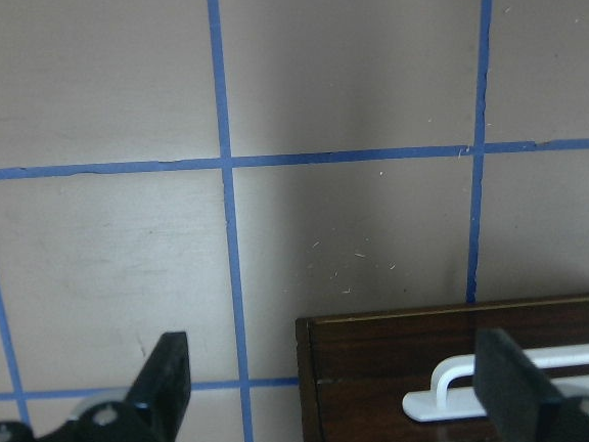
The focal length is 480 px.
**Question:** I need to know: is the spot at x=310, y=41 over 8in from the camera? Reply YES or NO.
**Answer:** YES.

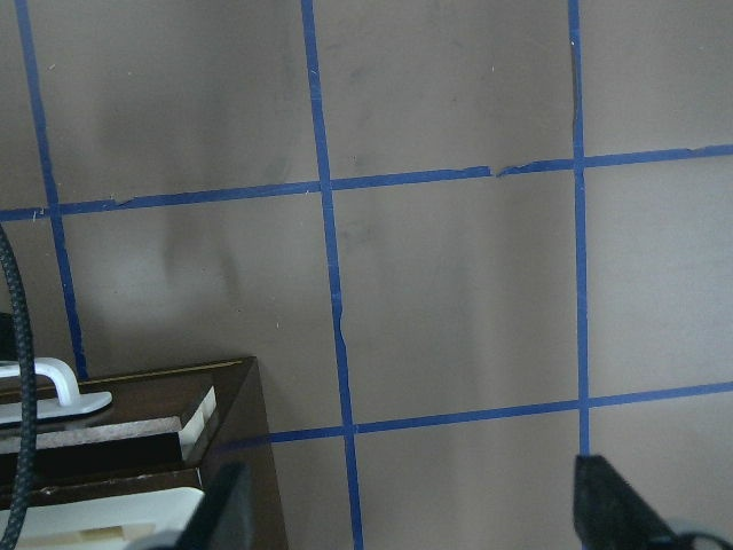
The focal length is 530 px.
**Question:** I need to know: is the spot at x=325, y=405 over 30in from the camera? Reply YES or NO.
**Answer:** NO.

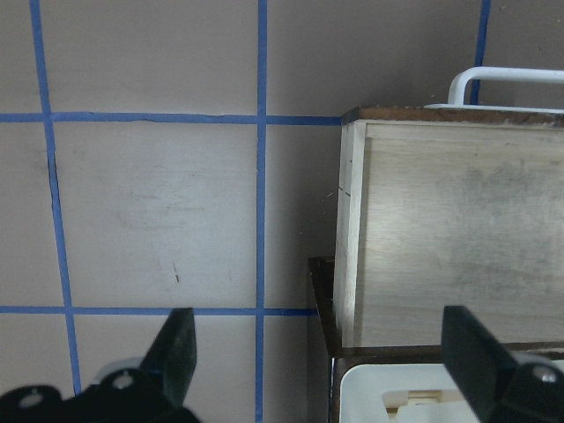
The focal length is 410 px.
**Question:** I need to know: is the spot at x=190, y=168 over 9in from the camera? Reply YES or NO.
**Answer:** YES.

